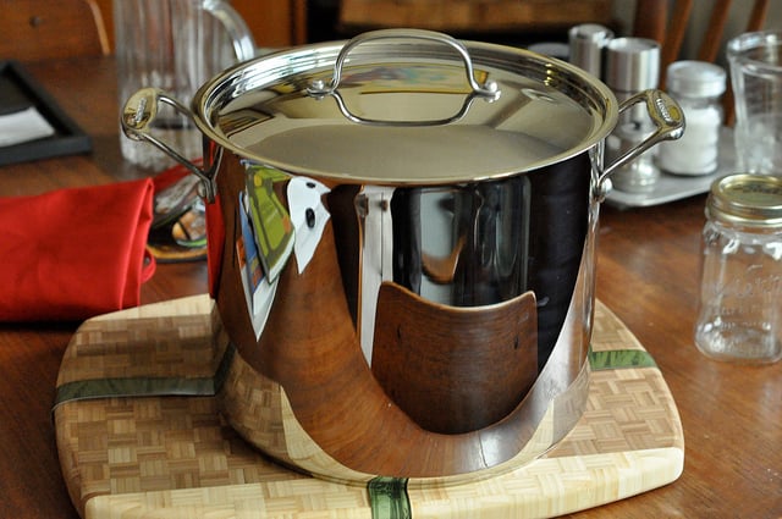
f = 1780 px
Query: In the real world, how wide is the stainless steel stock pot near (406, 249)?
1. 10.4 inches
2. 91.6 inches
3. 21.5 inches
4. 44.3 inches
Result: 1
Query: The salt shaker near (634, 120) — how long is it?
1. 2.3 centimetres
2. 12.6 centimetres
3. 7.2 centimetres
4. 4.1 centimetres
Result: 2
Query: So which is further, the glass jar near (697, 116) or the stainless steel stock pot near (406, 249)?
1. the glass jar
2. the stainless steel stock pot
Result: 1
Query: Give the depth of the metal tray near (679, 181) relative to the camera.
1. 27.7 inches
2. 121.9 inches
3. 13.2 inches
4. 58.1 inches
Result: 4
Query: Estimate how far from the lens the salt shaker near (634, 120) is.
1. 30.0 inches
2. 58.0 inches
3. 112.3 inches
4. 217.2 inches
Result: 2
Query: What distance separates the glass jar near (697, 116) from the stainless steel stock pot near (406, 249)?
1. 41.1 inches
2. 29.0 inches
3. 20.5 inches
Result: 3
